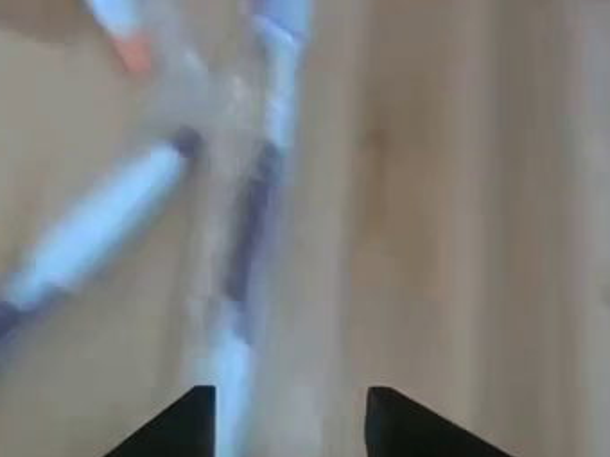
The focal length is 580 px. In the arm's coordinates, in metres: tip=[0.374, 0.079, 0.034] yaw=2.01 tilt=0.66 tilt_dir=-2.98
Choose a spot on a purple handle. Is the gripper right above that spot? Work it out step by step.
Purple handle: at (262, 183)
Where the gripper would land: (241, 427)
Gap right in the picture ≈ 0.007 m
Gap up in the picture ≈ 0.071 m
Picture right, in the arm's axes = (cos(yaw), sin(yaw)) = (cos(2.01), sin(2.01)) = (-0.425, 0.905)
Picture up, in the arm's axes = (-sin(yaw), cos(yaw)) = (-0.905, -0.425)
Move = gap right × picture right + gap up × picture up = 0.007 × (-0.425, 0.905) + 0.071 × (-0.905, -0.425) = (-0.067, -0.024) m
Goal = tip + move = (0.374, 0.079) + (-0.067, -0.024) = (0.307, 0.055) m
Distance to move = √((-0.067)² + (-0.024)²) = 0.071 m
Lined up (within 0.02 m)? 0.071 ≥ 0.02, so no
